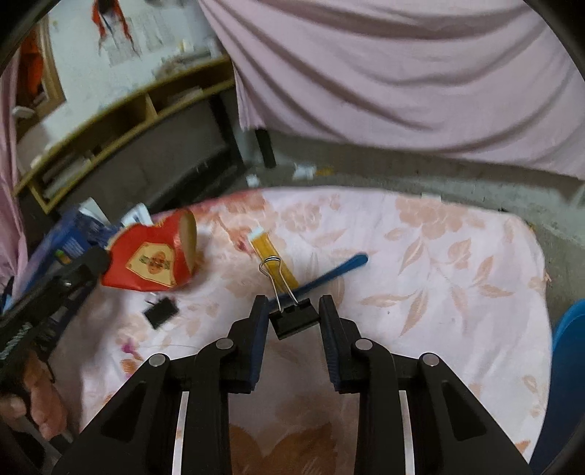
Depth of the cloth at x=438, y=263 from the viewer, in inches? Don't guess: give "missing" if it isn't shown. 5.0 inches.
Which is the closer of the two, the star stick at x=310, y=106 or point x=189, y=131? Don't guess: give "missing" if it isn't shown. missing
From the camera's viewpoint, is point x=139, y=109 closer in than the blue stick? Don't guess: give "missing" if it isn't shown. No.
Which is at a greater distance from the camera, point x=243, y=313 or point x=189, y=178? Point x=189, y=178.
Which lies at a shorter distance from the camera: point x=409, y=225 or point x=405, y=111? Point x=409, y=225.
Give a pixel on a yellow strip, and its distance along the optical axis in inches. Don't guess: give "missing" if it isn't shown. x=265, y=246, 7.0 inches
How far back from the lens is the black binder clip, in inches? Don't guess: give "missing" if it isn't shown. 4.3 inches.
